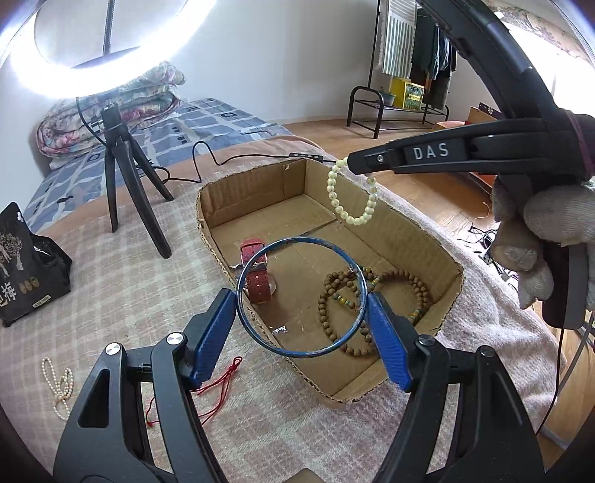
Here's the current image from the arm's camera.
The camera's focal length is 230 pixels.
distance between the point at <147, 290> and the shallow open cardboard box seen at <413, 232>:
29.6 centimetres
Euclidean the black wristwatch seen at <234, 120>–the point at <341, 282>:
no black wristwatch in view
camera depth of the point at <351, 346>:
17.8 centimetres
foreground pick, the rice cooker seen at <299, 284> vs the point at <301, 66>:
not in the image
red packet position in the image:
not in this picture
checked blanket (x, y):
<123, 282>
